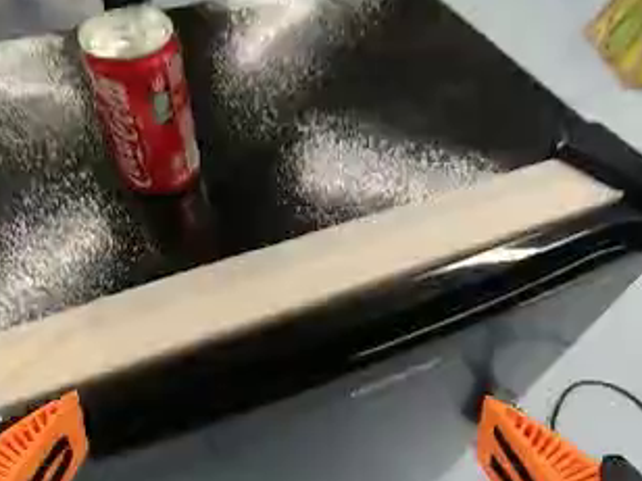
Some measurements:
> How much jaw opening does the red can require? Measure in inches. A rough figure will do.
2 inches
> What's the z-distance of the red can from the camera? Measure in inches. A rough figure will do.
11 inches
